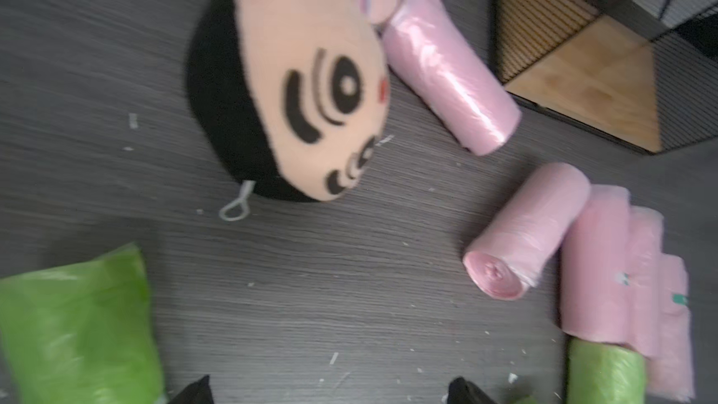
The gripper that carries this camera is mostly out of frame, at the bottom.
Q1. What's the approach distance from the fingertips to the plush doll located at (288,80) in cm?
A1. 6.1 centimetres

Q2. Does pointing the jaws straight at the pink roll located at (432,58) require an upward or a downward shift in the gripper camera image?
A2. Up

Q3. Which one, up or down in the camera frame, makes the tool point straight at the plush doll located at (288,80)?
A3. Up

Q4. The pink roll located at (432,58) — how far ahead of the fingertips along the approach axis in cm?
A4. 19.4 centimetres

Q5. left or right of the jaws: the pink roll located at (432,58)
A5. Right

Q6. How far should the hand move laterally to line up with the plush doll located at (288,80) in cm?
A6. Left: 1.4 centimetres

